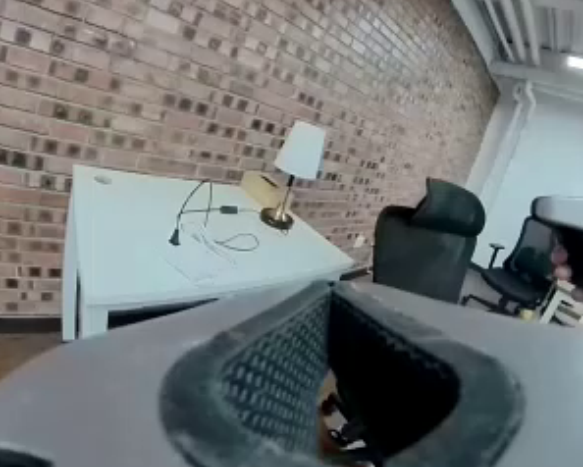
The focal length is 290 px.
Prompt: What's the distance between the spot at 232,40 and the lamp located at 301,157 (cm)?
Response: 51.4cm

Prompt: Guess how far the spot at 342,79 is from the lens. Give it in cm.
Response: 133.0cm

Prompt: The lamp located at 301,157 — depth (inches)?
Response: 38.0in

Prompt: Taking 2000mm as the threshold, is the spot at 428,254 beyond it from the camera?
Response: no

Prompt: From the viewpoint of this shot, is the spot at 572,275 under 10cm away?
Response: no

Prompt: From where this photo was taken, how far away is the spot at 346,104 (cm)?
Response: 144.5cm

